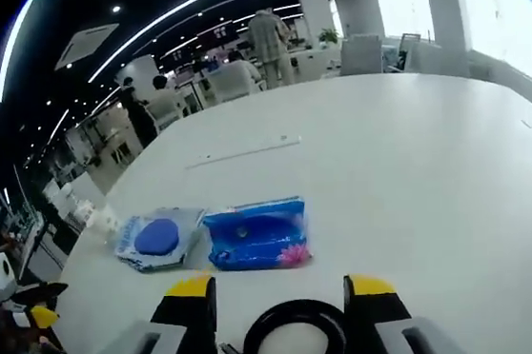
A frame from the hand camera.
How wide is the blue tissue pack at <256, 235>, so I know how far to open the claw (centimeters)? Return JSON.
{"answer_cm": 7.8}

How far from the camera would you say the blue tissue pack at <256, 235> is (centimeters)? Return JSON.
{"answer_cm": 23.9}

